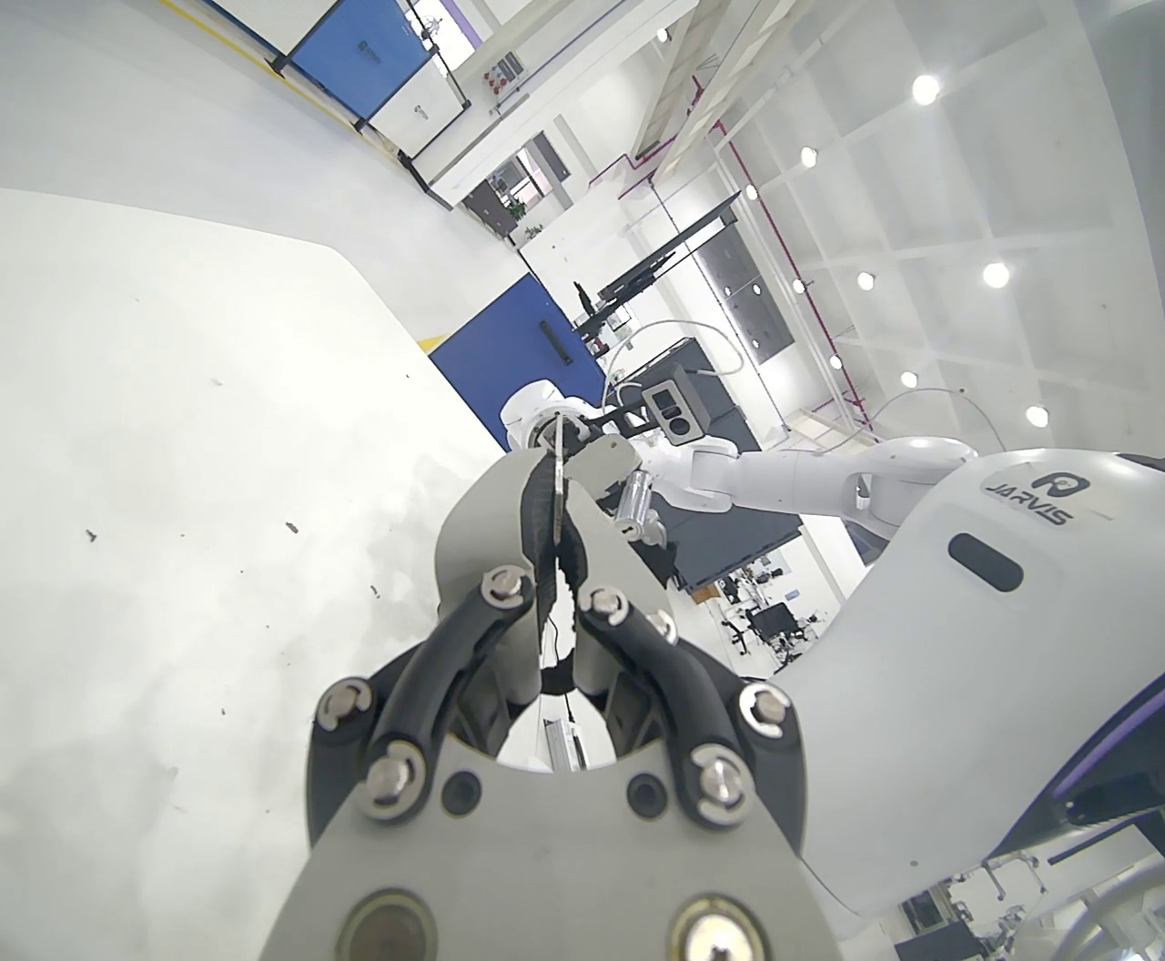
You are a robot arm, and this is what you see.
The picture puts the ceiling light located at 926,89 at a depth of 291.3 centimetres.
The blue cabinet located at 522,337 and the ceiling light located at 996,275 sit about 464.8 centimetres from each other.
